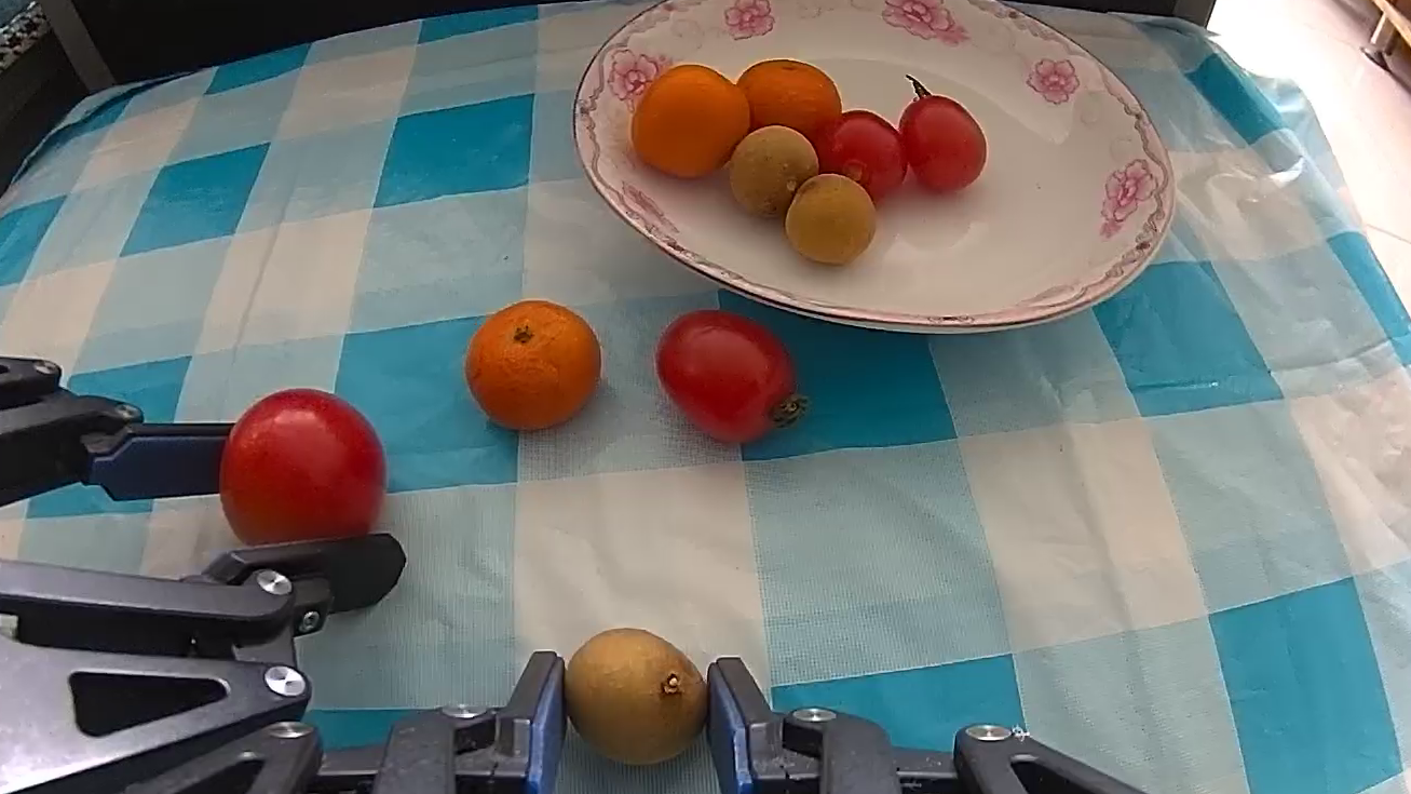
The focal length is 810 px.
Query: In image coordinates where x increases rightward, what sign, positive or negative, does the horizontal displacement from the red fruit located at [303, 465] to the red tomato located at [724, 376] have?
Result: positive
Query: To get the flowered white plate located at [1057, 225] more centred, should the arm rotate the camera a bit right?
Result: yes
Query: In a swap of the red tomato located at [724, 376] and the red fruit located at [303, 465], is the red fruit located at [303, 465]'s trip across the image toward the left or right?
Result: right
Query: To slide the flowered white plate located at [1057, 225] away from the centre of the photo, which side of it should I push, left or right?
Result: left
